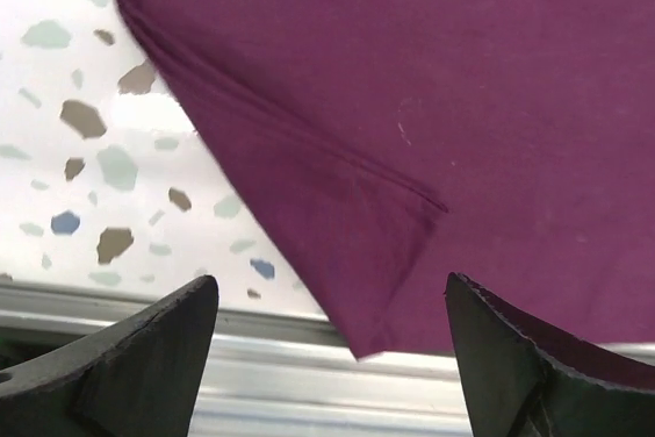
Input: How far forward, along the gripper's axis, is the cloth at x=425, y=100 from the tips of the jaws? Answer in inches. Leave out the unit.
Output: 4.2
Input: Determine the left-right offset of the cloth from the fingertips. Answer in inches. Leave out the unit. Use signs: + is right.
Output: +1.7
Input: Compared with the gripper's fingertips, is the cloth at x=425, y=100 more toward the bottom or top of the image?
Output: top
